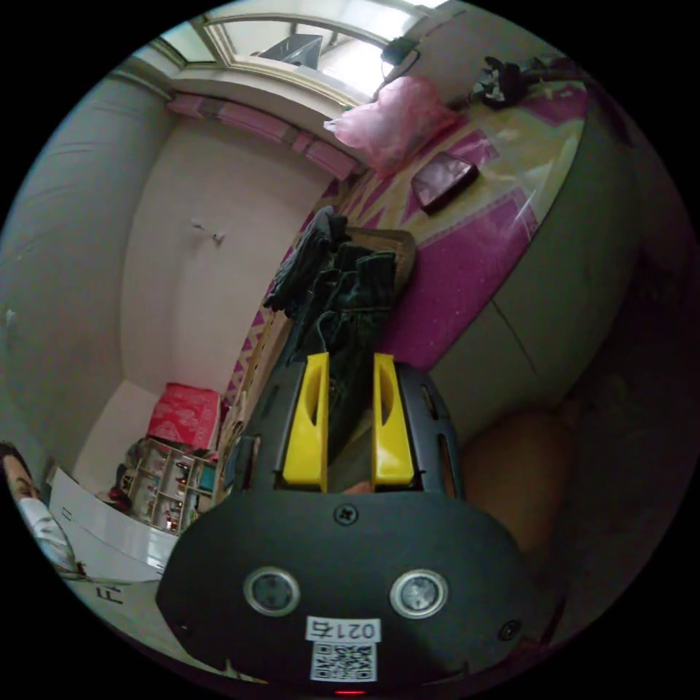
**For pixel [421, 344] and pixel [245, 250], whose distance to the camera is larger?**
Pixel [245, 250].

**Can you tell if pixel [224, 197] is more than 80 centimetres away from the camera? Yes or no?**
Yes.

**How far do you reckon pixel [421, 344] is from pixel [498, 282] (cm)? Write numbers in words.**
Thirteen centimetres.

**Would you say pixel [498, 282] sits under 40 centimetres away from the camera? Yes or no?**
Yes.

**Is pixel [247, 248] less than 400 centimetres away from where the picture was taken? Yes or no?**
Yes.

**Is pixel [481, 287] at a shallower depth than pixel [249, 280]? Yes or no?**
Yes.

**What's the straight distance from pixel [224, 197] over to pixel [247, 248] (cm)? Write numbers in words.**
Seventy-five centimetres.

